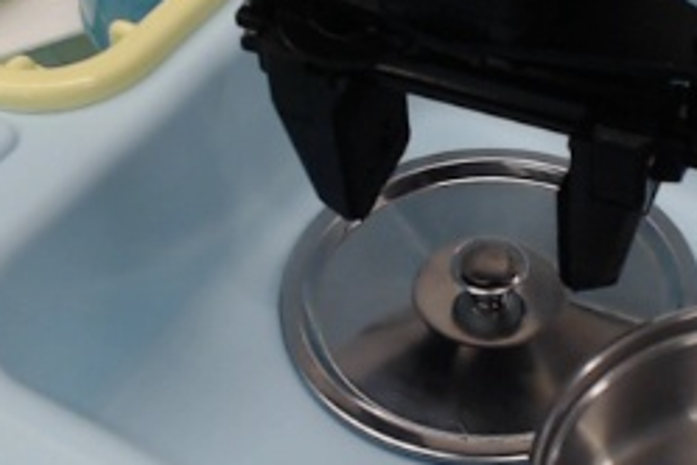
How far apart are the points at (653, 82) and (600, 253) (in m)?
0.04
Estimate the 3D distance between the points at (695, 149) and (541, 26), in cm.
3.7
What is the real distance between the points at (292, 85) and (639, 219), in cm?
7.2
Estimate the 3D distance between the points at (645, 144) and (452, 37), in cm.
3.9
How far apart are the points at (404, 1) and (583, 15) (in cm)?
3.2
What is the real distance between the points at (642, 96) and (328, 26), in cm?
6.5
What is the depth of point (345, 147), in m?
0.35
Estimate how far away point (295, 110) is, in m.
0.34
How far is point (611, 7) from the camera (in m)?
0.31
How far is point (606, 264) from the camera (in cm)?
33.7
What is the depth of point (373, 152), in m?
0.36
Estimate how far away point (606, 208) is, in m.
0.32
